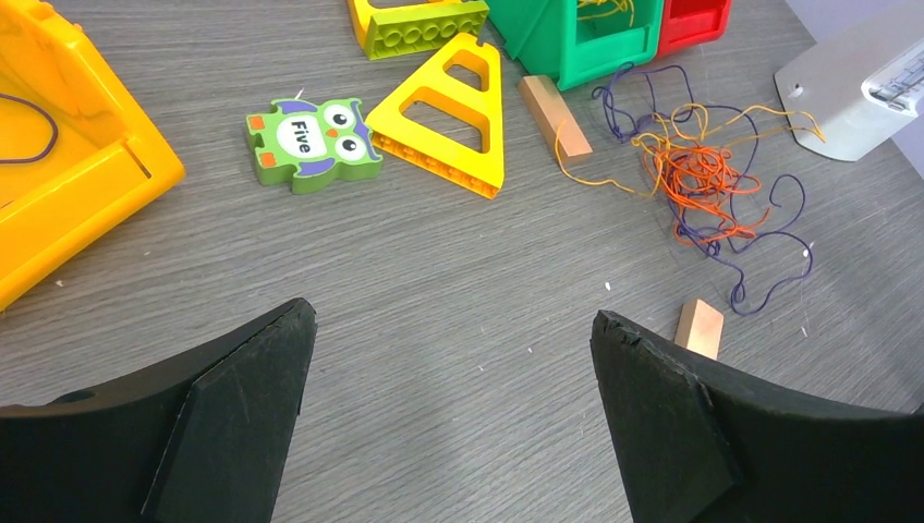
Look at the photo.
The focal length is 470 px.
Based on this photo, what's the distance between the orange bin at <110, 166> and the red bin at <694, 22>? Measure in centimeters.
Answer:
About 46.4 cm.
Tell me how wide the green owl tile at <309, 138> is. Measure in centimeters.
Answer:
Something like 6.8 cm.
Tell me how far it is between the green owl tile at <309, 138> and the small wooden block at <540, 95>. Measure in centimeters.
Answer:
Just about 18.1 cm.
